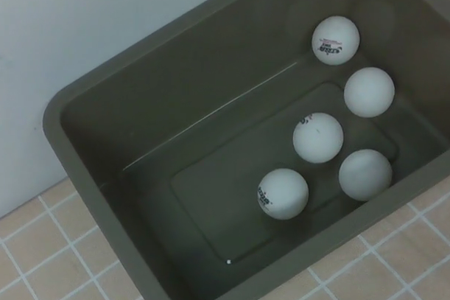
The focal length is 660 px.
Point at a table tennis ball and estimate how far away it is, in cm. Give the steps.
Pixel: (282, 189)
Opposite edges: (258, 194), (308, 194)
Apparent span = 308 - 258 = 50 px
Actual span: about 3.9 cm
Depth = focal length * actual span / apparent span = 660 * 3.9 / 50 = 51.5 cm
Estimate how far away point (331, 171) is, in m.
0.549
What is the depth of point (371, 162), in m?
0.506
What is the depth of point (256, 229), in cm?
53.8
